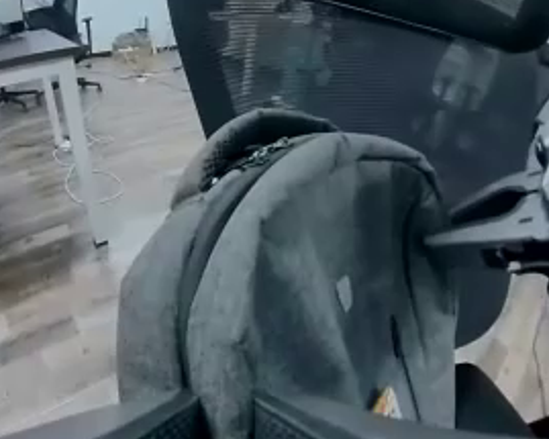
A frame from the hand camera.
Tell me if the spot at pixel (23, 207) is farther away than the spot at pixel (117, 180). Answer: No
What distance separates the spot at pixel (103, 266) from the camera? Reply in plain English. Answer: In camera coordinates, the spot at pixel (103, 266) has a depth of 1.08 m.
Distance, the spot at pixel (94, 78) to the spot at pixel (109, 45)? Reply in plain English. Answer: Measured in 3D, the distance from the spot at pixel (94, 78) to the spot at pixel (109, 45) is 1.43 m.
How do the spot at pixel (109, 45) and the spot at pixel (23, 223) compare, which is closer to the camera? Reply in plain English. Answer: Between the spot at pixel (109, 45) and the spot at pixel (23, 223), the one more in the foreground is the spot at pixel (23, 223).
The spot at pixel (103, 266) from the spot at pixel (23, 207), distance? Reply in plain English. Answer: Measured point to point, the spot at pixel (103, 266) and the spot at pixel (23, 207) are 0.66 m apart.
